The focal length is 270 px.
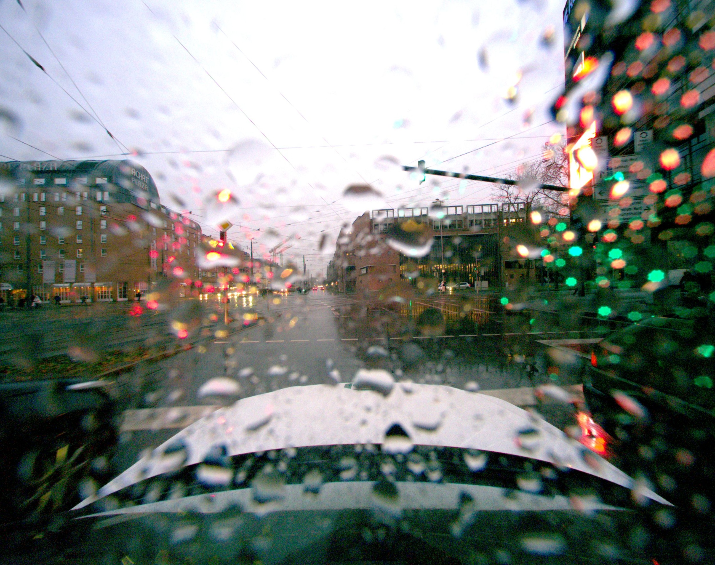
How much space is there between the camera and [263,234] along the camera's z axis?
1058 cm

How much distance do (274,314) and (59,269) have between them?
66581mm

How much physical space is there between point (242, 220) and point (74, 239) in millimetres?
66580

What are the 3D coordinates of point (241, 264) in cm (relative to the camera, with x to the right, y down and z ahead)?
(-474, -62, 1048)

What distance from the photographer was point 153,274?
59586mm

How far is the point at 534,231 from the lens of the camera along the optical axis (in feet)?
43.3

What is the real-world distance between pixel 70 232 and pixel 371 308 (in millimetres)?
62939

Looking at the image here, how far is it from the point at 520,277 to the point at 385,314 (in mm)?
61759

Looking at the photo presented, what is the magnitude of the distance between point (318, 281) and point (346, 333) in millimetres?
50130

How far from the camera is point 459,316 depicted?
132 ft

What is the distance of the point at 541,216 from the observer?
13.0 m

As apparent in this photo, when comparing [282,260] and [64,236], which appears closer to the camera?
[282,260]

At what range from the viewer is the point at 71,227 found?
52.0 m

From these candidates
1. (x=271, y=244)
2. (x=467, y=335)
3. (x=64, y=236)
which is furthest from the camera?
(x=64, y=236)

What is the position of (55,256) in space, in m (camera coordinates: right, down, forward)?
(-59.50, -4.67, 51.92)

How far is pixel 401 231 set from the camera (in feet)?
217

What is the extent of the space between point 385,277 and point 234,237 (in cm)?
5688

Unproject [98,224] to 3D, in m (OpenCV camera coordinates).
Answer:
(-51.60, -10.79, 52.29)

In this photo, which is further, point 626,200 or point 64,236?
point 64,236

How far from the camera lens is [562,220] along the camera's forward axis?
12625 mm

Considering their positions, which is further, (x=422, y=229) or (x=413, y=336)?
(x=422, y=229)

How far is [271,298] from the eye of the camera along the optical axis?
15027 mm

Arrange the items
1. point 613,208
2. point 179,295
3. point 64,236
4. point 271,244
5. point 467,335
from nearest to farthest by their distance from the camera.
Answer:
1. point 467,335
2. point 271,244
3. point 613,208
4. point 64,236
5. point 179,295
